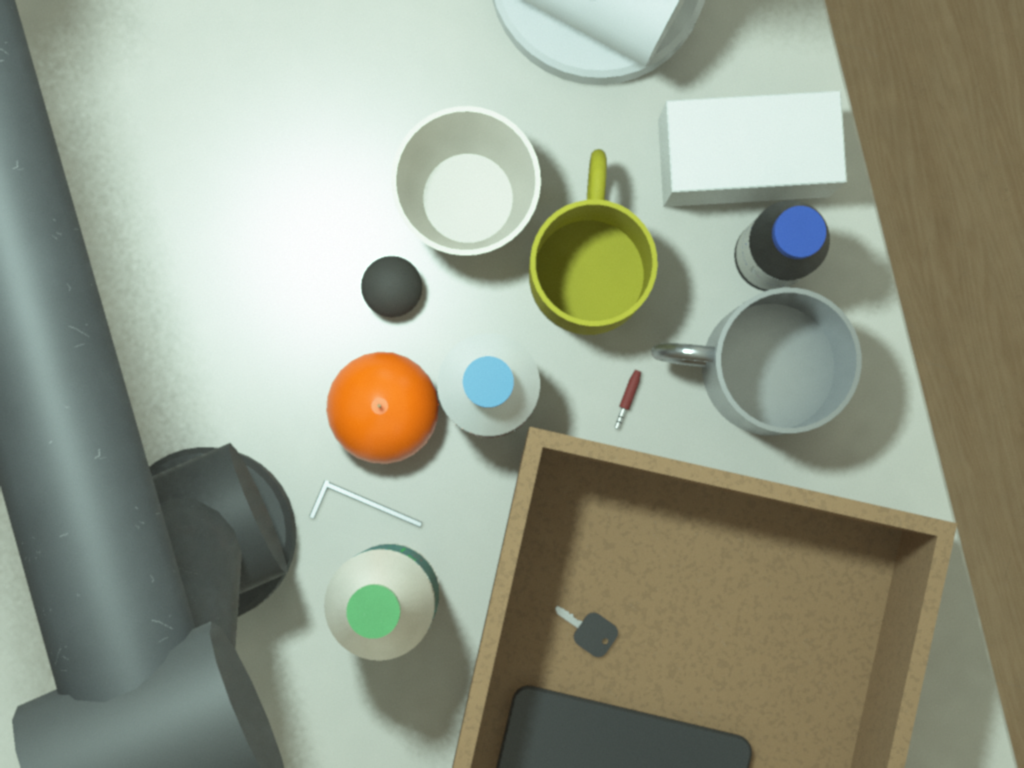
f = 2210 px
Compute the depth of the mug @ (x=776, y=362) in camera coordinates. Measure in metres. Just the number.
1.43
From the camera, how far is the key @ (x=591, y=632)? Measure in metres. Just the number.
1.42
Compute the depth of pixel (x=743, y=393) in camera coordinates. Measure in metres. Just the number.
1.43
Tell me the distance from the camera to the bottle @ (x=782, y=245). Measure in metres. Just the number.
1.29
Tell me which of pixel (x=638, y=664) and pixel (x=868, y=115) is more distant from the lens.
pixel (x=868, y=115)
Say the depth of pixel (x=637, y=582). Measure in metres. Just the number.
1.42
